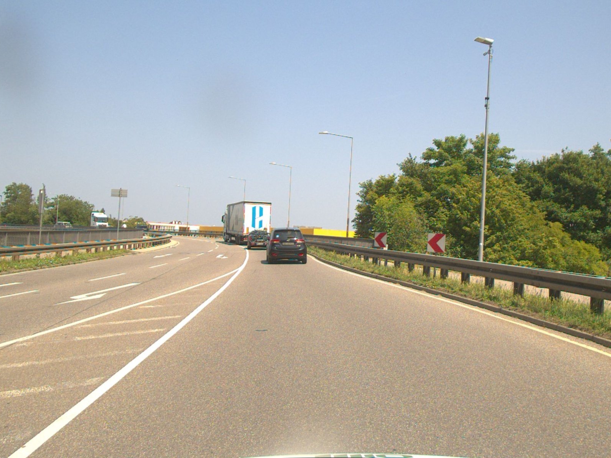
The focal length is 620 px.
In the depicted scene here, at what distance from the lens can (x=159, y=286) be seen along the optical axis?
1689cm

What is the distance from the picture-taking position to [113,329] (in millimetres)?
9506

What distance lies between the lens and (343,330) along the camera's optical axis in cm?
944

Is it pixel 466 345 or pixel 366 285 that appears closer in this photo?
pixel 466 345

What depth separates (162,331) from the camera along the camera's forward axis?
366 inches

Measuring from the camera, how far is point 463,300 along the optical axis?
1329 centimetres

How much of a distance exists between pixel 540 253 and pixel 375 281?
1603cm

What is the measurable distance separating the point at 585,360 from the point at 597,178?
119ft

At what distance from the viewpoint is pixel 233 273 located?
2194 cm

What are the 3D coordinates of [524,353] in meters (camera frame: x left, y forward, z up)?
(-2.76, 7.69, -1.50)

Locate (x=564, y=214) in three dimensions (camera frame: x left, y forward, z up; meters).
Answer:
(-16.70, 39.03, 0.89)

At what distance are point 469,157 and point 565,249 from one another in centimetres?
1326

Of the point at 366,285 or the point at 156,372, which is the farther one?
the point at 366,285

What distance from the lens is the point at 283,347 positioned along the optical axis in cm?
809

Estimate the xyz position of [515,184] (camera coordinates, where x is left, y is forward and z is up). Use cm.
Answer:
(-1647, 4767, 333)

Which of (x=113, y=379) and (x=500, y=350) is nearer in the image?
(x=113, y=379)

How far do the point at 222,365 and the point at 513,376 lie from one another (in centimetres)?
319

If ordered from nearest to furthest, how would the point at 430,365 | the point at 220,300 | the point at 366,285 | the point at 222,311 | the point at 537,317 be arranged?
the point at 430,365 → the point at 537,317 → the point at 222,311 → the point at 220,300 → the point at 366,285

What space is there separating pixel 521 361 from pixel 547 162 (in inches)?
1537

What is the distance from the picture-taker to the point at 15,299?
13.6 m

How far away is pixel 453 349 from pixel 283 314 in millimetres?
3967

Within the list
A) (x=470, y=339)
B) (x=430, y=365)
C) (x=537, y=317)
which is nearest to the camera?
(x=430, y=365)

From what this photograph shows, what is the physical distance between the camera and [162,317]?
10.8 m
